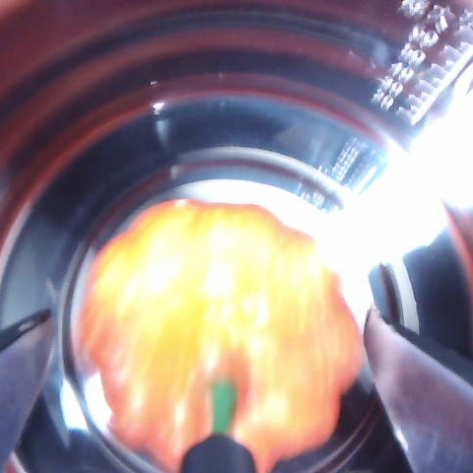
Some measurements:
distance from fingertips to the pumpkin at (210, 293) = 28 mm
